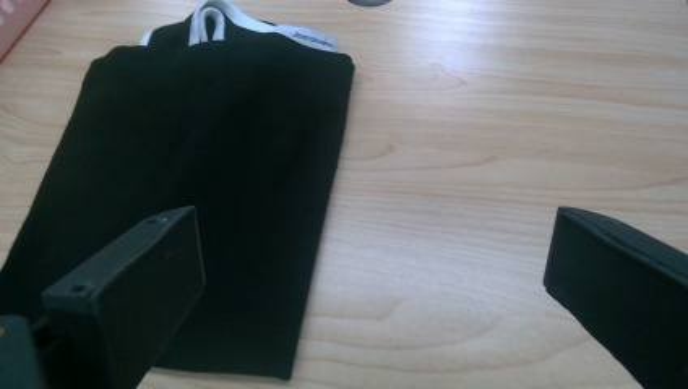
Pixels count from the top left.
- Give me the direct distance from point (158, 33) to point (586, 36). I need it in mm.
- Approximately 319mm.
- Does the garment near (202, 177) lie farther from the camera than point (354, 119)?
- No.
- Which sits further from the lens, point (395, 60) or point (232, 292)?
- Point (395, 60).
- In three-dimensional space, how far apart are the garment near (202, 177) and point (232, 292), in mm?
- Approximately 68mm.
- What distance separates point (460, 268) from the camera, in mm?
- Approximately 193mm.
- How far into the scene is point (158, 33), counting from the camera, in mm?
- Approximately 259mm.
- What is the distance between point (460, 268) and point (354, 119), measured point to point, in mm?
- Approximately 118mm.
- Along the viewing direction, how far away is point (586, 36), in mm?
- Approximately 261mm.
